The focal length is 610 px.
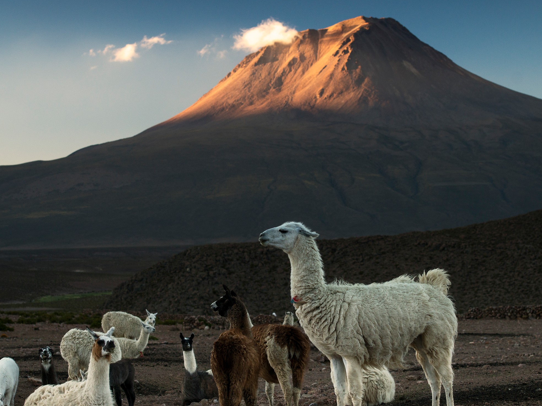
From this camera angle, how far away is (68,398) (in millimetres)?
8463

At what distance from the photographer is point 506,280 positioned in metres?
35.7

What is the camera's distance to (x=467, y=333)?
79.6ft

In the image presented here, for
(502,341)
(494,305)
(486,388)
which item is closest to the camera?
(486,388)

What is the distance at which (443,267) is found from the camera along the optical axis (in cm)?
3814

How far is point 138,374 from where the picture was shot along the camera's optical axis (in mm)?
14485

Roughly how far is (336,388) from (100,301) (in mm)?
45470

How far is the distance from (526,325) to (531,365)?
14.3 meters

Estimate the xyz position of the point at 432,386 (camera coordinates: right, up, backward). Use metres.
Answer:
(2.20, -2.50, -8.14)

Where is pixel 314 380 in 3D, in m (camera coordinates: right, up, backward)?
(1.00, -4.07, -13.77)

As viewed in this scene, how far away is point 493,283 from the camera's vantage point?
35.8 m

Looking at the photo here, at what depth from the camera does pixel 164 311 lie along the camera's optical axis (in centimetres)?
3617

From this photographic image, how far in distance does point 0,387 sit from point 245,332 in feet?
12.6

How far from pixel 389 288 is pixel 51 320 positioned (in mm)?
28373

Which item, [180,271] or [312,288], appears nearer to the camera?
[312,288]

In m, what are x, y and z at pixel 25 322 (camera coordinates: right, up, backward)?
(-12.59, -6.15, -31.53)

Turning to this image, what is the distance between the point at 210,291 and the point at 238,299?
91.7 feet

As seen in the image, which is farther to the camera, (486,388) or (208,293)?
(208,293)

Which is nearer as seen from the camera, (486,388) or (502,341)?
(486,388)

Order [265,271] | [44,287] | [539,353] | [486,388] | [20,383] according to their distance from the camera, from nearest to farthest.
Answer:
[486,388]
[20,383]
[539,353]
[265,271]
[44,287]

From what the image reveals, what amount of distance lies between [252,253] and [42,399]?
33419 mm

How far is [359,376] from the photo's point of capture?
7.62 m

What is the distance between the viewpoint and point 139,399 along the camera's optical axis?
39.8 feet
